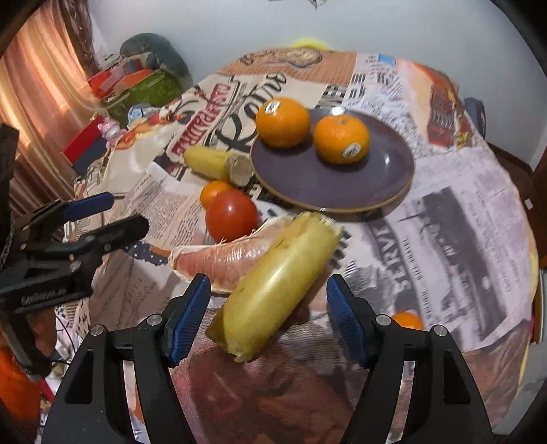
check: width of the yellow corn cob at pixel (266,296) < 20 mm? no
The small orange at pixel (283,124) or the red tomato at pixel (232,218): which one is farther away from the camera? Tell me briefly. The small orange is deeper.
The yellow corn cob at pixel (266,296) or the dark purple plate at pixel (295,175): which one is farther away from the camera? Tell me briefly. The dark purple plate, it's more distant.
